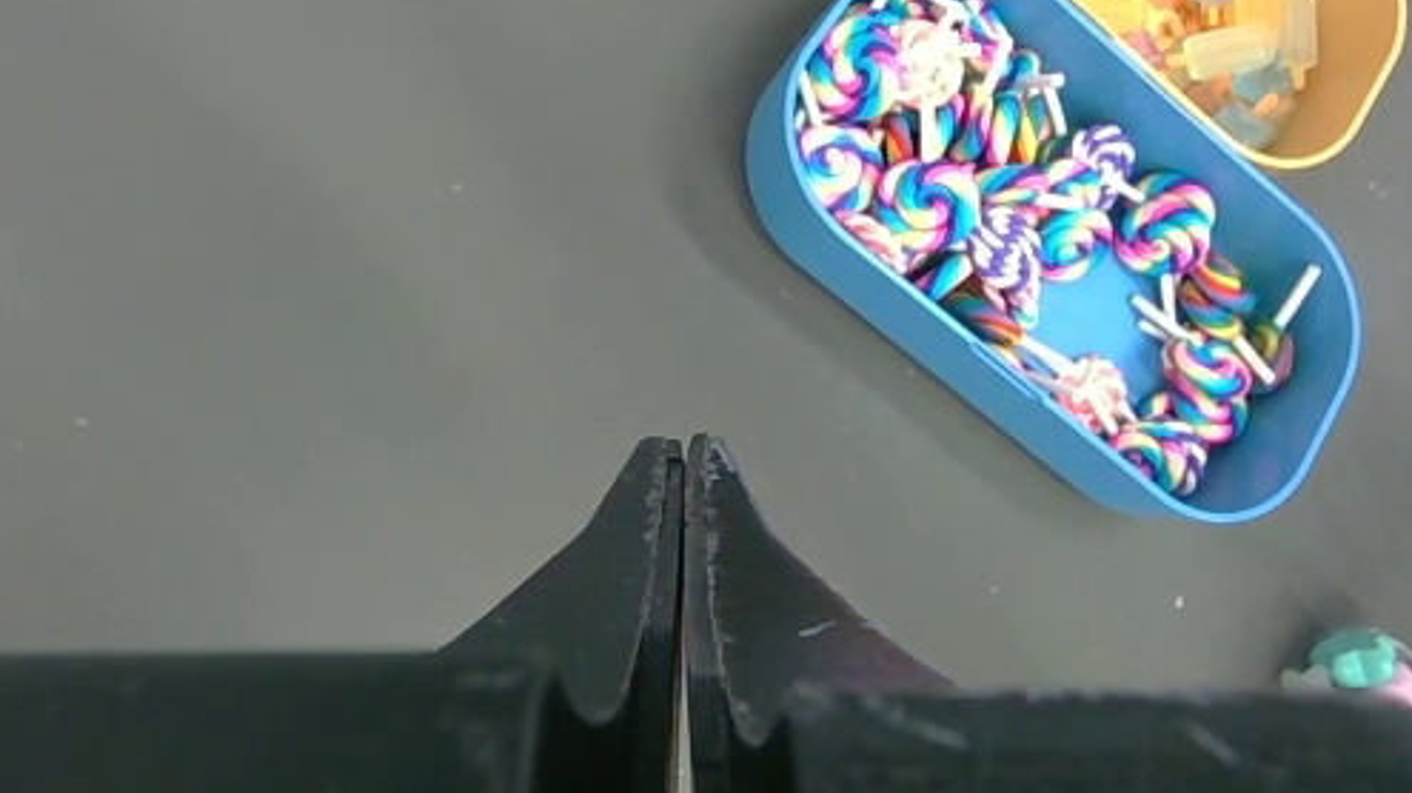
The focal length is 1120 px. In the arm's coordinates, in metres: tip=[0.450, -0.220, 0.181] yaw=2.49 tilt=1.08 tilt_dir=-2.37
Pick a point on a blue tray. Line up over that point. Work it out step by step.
Blue tray: at (1267, 235)
Going straight down, the gripper lands at: (533, 504)
Offset right in the picture ≈ 0.219 m
Offset up in the picture ≈ 0.082 m
Picture right, in the arm's axes = (cos(yaw), sin(yaw)) = (cos(2.49), sin(2.49)) = (-0.795, 0.606)
Picture up, in the arm's axes = (-sin(yaw), cos(yaw)) = (-0.606, -0.795)
Move = offset right × picture right + offset up × picture up = 0.219 × (-0.795, 0.606) + 0.082 × (-0.606, -0.795) = (-0.224, 0.068) m
New position = tip + move = (0.450, -0.220) + (-0.224, 0.068) = (0.226, -0.152) m
Distance to move = √((-0.224)² + 0.068²) = 0.234 m
Lined up already (within 0.02 m)? 0.234 ≥ 0.02, so no
